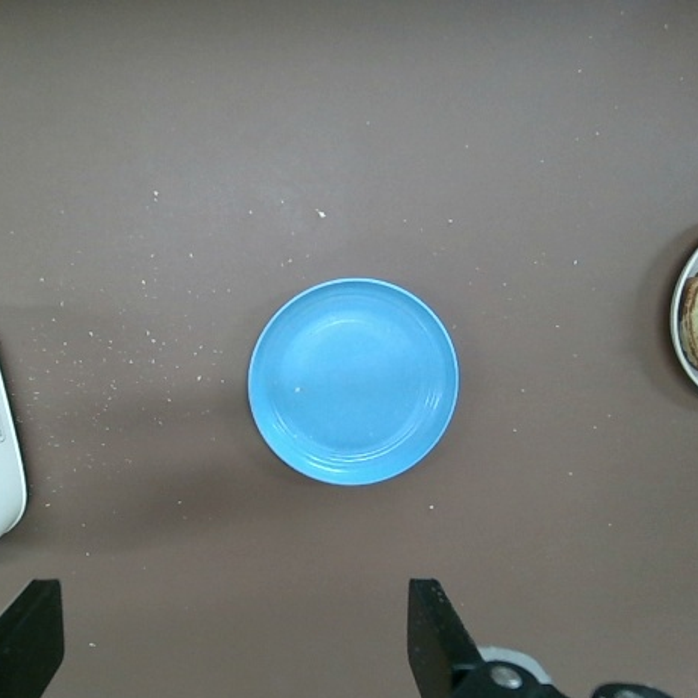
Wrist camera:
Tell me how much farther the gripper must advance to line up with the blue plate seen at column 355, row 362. 16.0in
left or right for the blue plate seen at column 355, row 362 right
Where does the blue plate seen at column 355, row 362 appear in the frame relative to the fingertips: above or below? above
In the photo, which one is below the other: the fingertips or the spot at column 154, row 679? the spot at column 154, row 679
